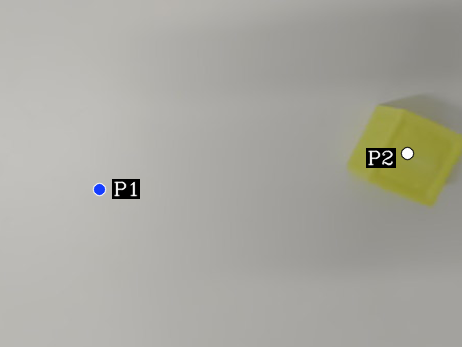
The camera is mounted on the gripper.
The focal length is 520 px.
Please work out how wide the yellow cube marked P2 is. 6.9 cm.
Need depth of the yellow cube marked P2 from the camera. 37.1 cm.
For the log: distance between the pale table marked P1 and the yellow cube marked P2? 24.0 cm.
